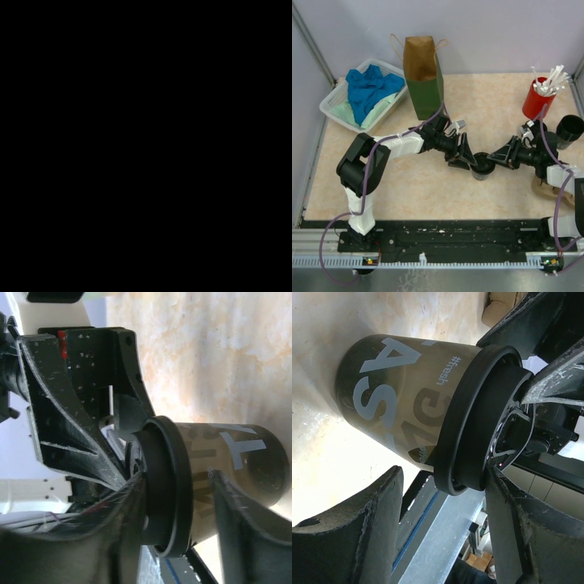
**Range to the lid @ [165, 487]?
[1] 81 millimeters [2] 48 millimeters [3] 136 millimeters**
3

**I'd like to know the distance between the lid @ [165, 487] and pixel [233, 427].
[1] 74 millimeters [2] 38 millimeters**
1

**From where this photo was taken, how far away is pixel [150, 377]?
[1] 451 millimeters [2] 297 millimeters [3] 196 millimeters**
1

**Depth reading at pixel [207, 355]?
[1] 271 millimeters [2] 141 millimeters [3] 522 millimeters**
1

